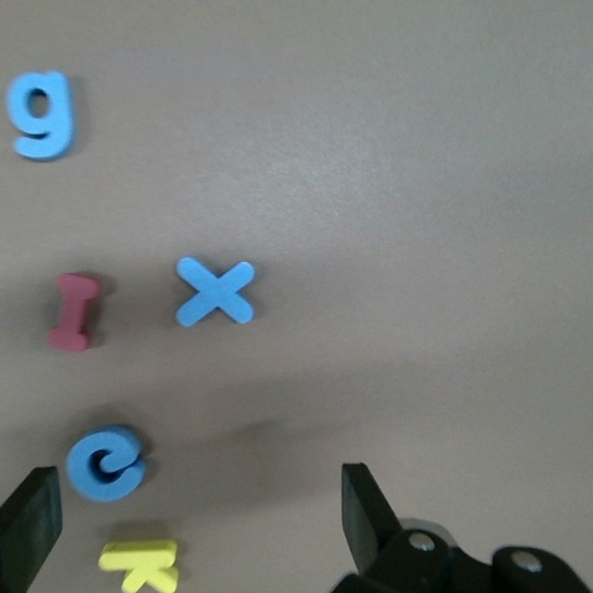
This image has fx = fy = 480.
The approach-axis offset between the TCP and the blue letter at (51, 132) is 4.1 centimetres.
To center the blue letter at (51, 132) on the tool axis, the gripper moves 6.2 centimetres left and 12.2 centimetres up.
